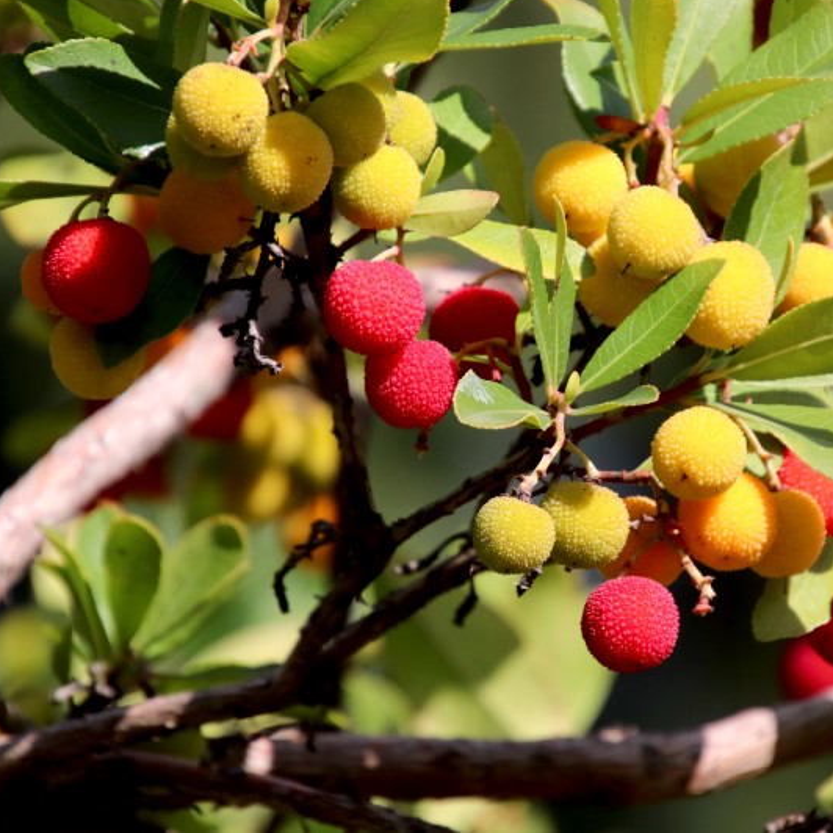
Give me the longest visible dimension of the yellow fruit at pixel column 733, row 296. No need to be exact.
0.02 m
width of the red ripe fruit at pixel column 96, row 270? No need to be exact.
0.02 m
Not the length, the width: how wide is the green unripe fruit at pixel column 287, row 165? No need to be exact.
0.02 m
